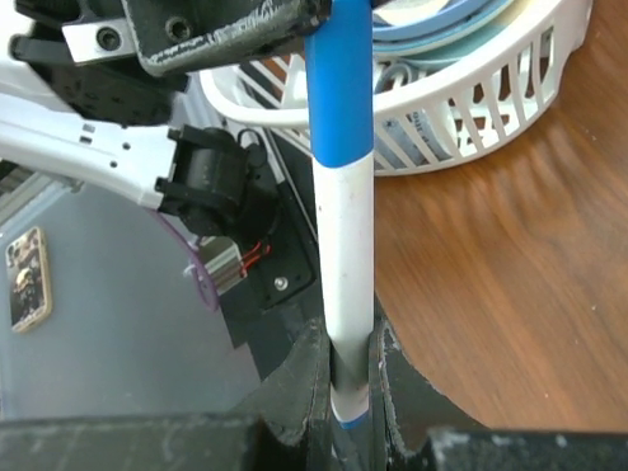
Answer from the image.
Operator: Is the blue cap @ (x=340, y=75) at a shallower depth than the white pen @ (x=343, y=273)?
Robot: yep
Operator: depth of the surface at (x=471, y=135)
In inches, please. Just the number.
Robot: 16.0
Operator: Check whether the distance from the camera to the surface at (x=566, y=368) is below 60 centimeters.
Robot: yep
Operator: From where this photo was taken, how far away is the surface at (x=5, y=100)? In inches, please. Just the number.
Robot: 15.5
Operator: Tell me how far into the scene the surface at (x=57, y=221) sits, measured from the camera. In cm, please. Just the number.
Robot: 76.9
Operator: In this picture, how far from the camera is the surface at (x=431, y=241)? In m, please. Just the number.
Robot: 0.464
